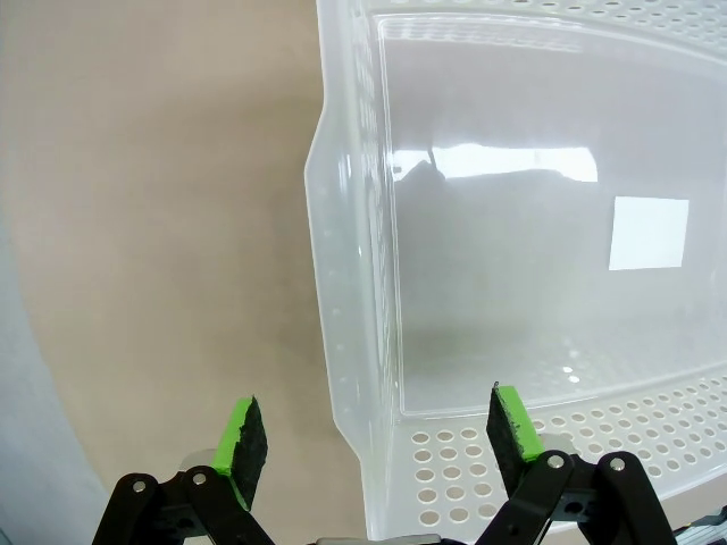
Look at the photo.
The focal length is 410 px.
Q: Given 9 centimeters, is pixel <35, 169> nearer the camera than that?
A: No
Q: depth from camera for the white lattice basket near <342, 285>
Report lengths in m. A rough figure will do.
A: Roughly 0.11 meters
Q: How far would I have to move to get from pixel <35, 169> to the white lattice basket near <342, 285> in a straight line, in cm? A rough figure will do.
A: Roughly 17 centimeters
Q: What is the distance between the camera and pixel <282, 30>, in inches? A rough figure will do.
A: Roughly 6 inches
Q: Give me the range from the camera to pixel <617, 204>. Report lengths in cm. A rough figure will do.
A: Roughly 18 centimeters
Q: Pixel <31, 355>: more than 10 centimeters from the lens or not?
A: Yes
